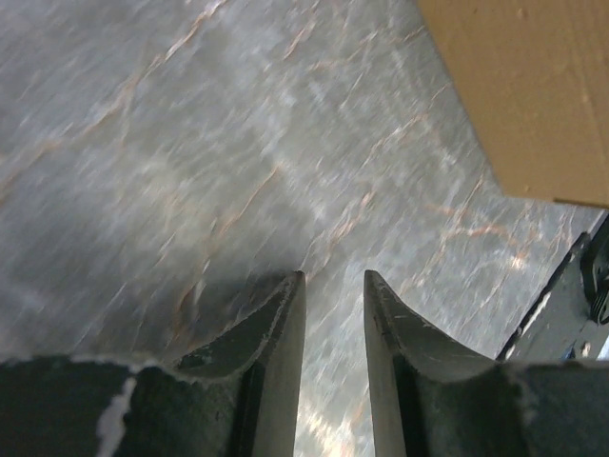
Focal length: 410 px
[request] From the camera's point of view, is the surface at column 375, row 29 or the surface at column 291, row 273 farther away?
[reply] the surface at column 375, row 29
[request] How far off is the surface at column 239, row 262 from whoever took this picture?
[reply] 140 millimeters
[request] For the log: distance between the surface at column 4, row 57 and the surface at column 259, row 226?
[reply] 79 millimeters
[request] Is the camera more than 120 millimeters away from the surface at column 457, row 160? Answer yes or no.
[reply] yes
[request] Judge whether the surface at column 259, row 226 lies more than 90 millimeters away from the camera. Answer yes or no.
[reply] yes
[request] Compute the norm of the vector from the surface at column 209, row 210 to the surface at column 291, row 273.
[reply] 34 millimeters
